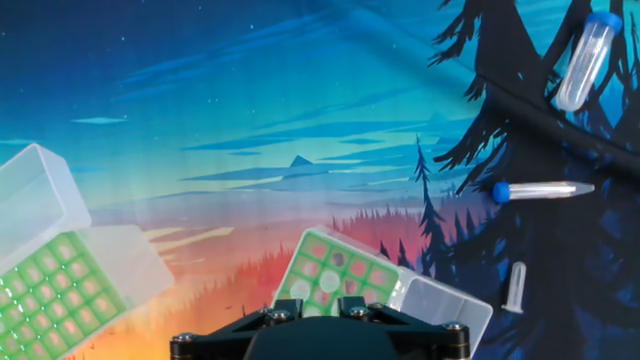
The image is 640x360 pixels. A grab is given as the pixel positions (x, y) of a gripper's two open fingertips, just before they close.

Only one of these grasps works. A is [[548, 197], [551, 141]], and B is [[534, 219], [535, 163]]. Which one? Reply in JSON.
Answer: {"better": "B", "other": "blocked"}

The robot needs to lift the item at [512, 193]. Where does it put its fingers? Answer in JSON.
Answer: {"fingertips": [[528, 173], [528, 208]]}

